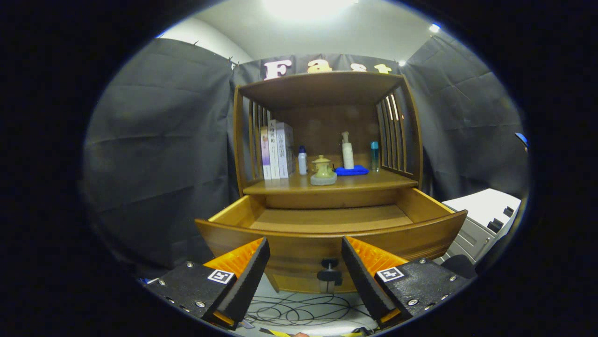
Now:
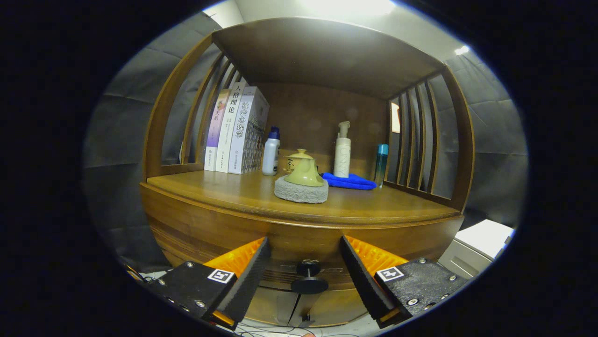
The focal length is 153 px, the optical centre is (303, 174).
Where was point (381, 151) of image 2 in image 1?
[373, 147]
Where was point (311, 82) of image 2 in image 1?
[316, 105]
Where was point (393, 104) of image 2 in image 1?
[378, 108]
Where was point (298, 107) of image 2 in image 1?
[312, 125]
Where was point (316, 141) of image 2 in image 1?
[330, 146]
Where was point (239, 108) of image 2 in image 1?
[277, 139]
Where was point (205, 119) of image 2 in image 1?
[257, 149]
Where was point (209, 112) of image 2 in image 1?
[258, 143]
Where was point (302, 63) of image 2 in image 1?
[306, 97]
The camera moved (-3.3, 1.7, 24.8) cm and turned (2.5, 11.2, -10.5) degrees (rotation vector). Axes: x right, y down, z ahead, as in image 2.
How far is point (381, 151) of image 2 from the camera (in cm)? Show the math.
Match in image 1: (373, 147)
Lens distortion: too large to triangulate
Depth by eye ≈ 39.6 cm
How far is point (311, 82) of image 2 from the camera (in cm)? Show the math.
Match in image 1: (316, 105)
Lens distortion: too large to triangulate
Depth by eye ≈ 43.6 cm
